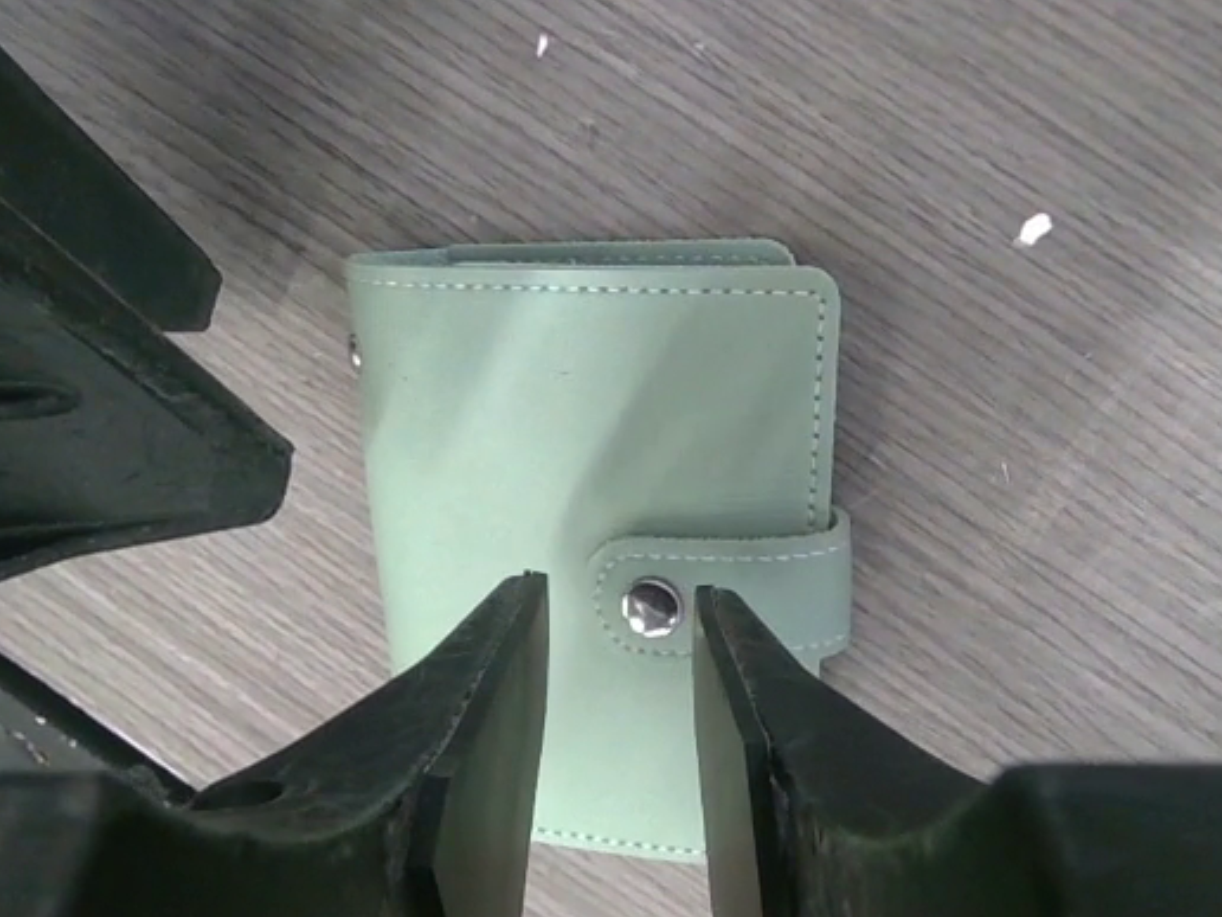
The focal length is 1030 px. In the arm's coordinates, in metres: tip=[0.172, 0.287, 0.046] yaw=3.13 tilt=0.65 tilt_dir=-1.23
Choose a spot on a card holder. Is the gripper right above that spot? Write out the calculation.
Card holder: at (593, 377)
Where the gripper would land: (633, 573)
Offset right in the image ≈ -0.006 m
Offset up in the image ≈ 0.030 m
Image right, in the arm's axes = (cos(yaw), sin(yaw)) = (cos(3.13), sin(3.13)) = (-1.000, 0.012)
Image up, in the arm's axes = (-sin(yaw), cos(yaw)) = (-0.012, -1.000)
Move = offset right × image right + offset up × image up = -0.006 × (-1.000, 0.012) + 0.030 × (-0.012, -1.000) = (0.006, -0.030) m
Target = tip + move = (0.172, 0.287) + (0.006, -0.030) = (0.178, 0.257) m
Length of the move = √(0.006² + (-0.030)²) = 0.031 m
Lined up (within 0.02 m)? 0.031 ≥ 0.02, so no
